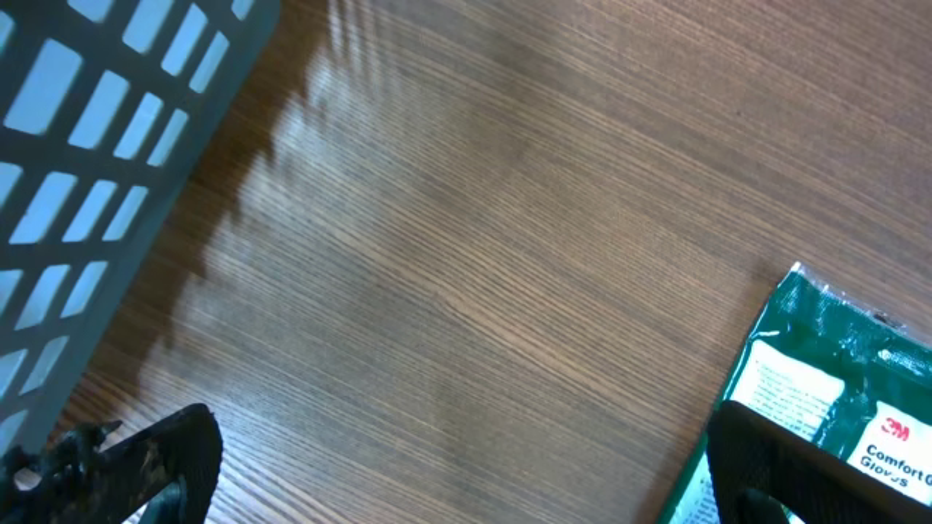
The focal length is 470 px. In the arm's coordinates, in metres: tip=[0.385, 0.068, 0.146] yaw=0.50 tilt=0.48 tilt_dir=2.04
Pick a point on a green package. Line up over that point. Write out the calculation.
Green package: at (830, 373)
Going straight down, the gripper lands at: (460, 332)
Error right in the picture ≈ 0.200 m
Error up in the picture ≈ -0.022 m
Picture right, in the arm's axes = (cos(yaw), sin(yaw)) = (cos(0.50), sin(0.50)) = (0.878, 0.479)
Picture up, in the arm's axes = (-sin(yaw), cos(yaw)) = (-0.479, 0.878)
Move = error right * picture right + error up * picture up = 0.200 * (0.878, 0.479) + (-0.022) * (-0.479, 0.878) = (0.186, 0.076) m
Goal = tip + move = (0.385, 0.068) + (0.186, 0.076) = (0.571, 0.144) m
Distance to move = sqrt(0.186^2 + 0.076^2) = 0.201 m
Lined up to begin with (within 0.02 m)? 0.201 >= 0.02, so no
